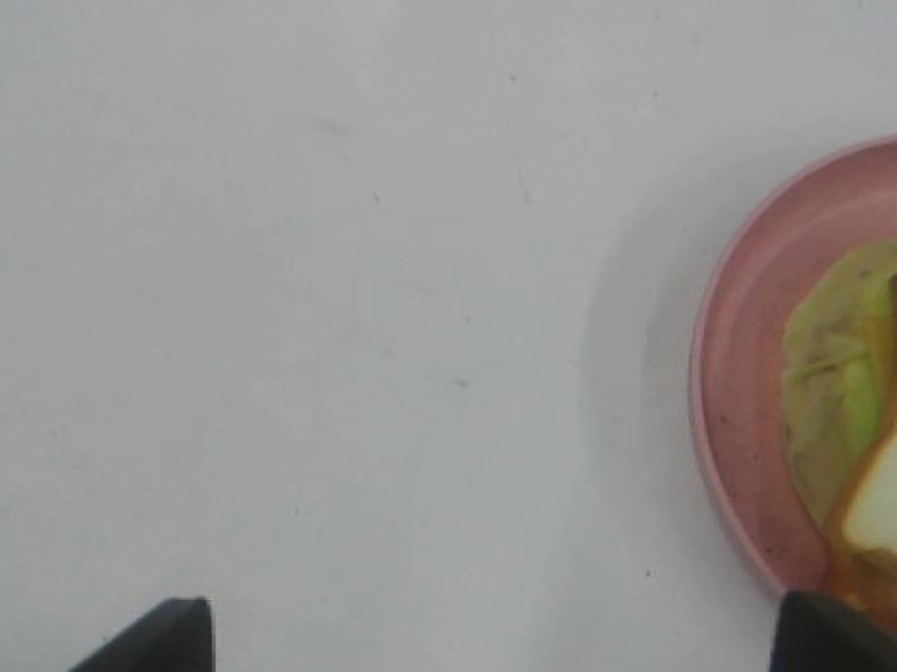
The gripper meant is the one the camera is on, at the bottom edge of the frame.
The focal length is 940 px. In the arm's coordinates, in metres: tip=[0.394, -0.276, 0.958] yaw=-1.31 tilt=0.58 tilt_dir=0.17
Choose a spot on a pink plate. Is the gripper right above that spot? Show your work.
Pink plate: at (896, 188)
Going straight down, the gripper lands at: (440, 640)
Error right in the picture ≈ 0.173 m
Error up in the picture ≈ 0.169 m
Picture right, in the arm's axes = (cos(yaw), sin(yaw)) = (cos(-1.31), sin(-1.31)) = (0.258, -0.966)
Picture up, in the arm's axes = (-sin(yaw), cos(yaw)) = (0.966, 0.258)
Move = error right × picture right + error up × picture up = 0.173 × (0.258, -0.966) + 0.169 × (0.966, 0.258) = (0.208, -0.124) m
Goal = tip + move = (0.394, -0.276) + (0.208, -0.124) = (0.602, -0.400) m
Length of the move = √(0.208² + (-0.124)²) = 0.242 m
Lined up (within 0.02 m)? 0.242 ≥ 0.02, so no
